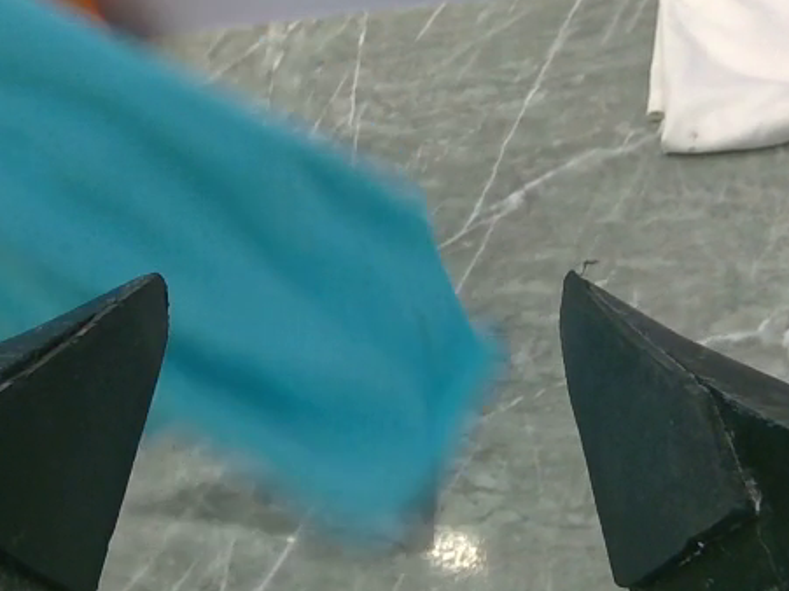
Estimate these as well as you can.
**Question:** What lateral correction lines the TCP up with the teal cloth seen at [307, 278]?
**Answer:** Approximately 4 centimeters left.

**Question:** How far must the jaws travel forward to reach the level of the teal cloth seen at [307, 278]?
**Answer:** Estimated 13 centimeters.

